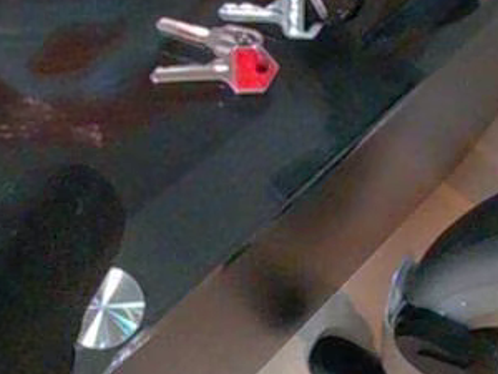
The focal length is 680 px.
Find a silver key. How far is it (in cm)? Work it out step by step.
Pixel: (286, 14)
Opposite edges: (219, 14), (326, 14)
Apparent size = 326 - 219 = 107 px
Physical size: about 4.5 cm
Depth = focal length * physical size / apparent size = 680 * 4.5 / 107 = 28.6 cm
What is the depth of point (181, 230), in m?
0.241
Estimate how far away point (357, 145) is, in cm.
26.3
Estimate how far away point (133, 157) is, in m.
0.251
